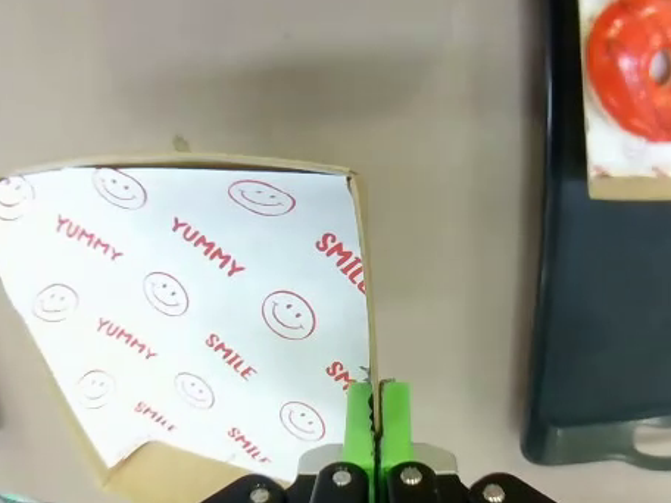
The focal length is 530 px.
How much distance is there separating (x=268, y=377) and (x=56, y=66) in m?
0.29

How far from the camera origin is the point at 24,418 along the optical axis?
440 mm

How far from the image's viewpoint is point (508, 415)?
384 mm

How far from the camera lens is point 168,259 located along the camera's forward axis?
5.84 inches

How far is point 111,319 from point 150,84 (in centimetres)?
21.0

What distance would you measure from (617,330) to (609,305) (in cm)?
2.3

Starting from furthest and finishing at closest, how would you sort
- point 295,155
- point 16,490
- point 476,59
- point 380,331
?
point 16,490, point 380,331, point 295,155, point 476,59

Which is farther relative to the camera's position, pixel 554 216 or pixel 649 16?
pixel 554 216

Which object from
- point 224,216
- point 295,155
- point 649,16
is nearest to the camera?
point 224,216

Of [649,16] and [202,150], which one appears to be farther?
[202,150]

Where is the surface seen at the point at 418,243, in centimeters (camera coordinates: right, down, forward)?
(5.4, -0.5, 34.2)

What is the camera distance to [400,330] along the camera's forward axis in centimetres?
36.5

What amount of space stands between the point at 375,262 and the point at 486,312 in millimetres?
85

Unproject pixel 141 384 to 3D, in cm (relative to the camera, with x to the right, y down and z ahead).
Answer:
(-6.9, 4.6, 17.6)

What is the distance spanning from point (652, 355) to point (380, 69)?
0.29 metres

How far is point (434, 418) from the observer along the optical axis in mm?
390

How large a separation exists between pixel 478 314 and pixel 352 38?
0.655 ft

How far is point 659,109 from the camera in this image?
0.25m

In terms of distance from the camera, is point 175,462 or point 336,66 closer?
point 175,462

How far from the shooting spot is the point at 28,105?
332mm

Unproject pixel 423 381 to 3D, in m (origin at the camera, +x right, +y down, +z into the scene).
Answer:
(0.064, 0.095, 0.378)

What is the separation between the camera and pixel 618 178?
0.29m

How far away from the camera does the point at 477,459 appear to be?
402 mm
